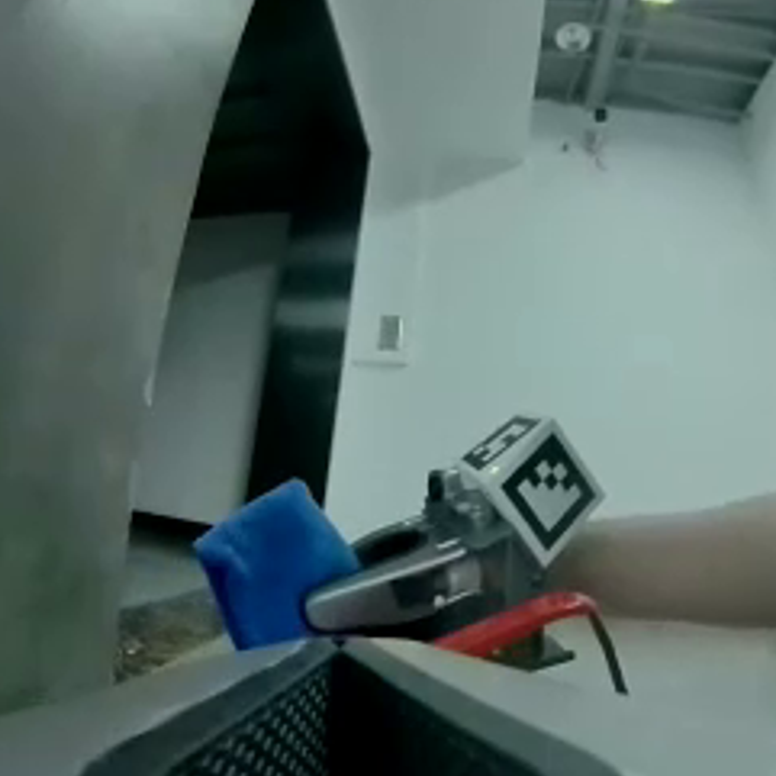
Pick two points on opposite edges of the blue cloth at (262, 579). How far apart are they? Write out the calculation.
True size ≈ 8.1 cm
Endpoints: (219, 609), (334, 532)
Size in the image = √((334 - 219)² + (609 - 532)²) = 138 px
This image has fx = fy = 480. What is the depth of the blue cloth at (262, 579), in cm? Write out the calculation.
Distance from the camera = focal length × true size / size in the image = 480 × 8.1 / 138 = 28.2 cm
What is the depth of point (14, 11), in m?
0.34
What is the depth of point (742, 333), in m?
2.26
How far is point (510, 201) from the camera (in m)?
2.72
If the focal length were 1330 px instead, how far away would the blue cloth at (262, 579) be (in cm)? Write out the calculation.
Distance from the camera = focal length × true size / size in the image = 1330 × 8.1 / 138 = 78.1 cm
